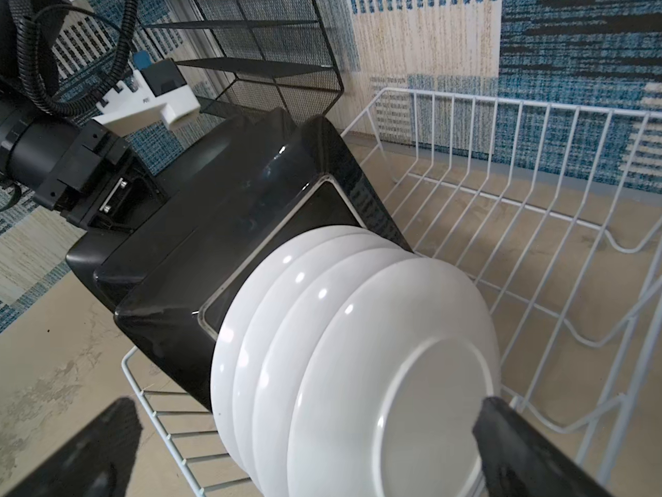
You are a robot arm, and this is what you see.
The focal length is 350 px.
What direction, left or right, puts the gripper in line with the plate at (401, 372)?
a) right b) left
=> a
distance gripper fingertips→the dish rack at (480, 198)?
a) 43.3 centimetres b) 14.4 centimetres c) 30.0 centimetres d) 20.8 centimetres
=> a
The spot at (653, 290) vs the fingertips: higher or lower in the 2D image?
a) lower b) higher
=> b
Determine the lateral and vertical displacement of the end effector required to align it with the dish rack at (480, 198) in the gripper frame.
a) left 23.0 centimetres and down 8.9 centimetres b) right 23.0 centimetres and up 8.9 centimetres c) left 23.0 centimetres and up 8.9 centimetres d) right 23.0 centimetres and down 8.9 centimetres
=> d
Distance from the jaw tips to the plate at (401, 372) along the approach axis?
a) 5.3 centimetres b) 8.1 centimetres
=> b
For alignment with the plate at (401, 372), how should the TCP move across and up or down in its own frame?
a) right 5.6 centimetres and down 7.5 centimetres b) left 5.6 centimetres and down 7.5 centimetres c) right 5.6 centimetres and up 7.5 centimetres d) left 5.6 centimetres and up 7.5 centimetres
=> a
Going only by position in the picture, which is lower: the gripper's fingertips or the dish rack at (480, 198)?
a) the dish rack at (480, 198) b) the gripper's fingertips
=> b
